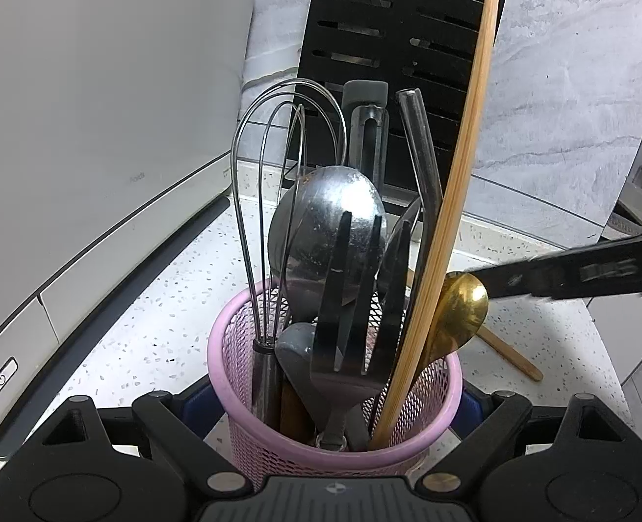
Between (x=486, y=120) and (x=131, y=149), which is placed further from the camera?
(x=486, y=120)

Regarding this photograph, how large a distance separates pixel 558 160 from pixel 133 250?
0.433 m

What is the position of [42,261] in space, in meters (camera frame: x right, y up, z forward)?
(-0.158, 0.004, 0.166)

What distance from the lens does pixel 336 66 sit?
0.994ft

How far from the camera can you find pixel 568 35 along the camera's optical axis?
0.267m

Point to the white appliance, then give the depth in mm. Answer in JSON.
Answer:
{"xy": [89, 157], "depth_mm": 184}

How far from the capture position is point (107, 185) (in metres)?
0.211

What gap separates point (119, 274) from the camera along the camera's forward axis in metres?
0.249

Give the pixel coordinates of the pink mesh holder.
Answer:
[254,353]

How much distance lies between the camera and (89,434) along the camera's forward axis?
0.070 meters

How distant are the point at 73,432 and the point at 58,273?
14.6 cm

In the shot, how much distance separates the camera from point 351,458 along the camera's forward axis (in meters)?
0.094

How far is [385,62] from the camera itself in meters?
0.292

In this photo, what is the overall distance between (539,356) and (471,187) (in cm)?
20.0

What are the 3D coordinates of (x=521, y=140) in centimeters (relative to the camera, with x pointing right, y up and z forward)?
(21.5, 13.6, 34.4)

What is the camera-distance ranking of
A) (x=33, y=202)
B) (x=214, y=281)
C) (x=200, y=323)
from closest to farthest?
1. (x=33, y=202)
2. (x=200, y=323)
3. (x=214, y=281)

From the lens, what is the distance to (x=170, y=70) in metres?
0.235

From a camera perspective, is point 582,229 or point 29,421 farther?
point 582,229

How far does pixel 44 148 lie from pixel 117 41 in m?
0.079
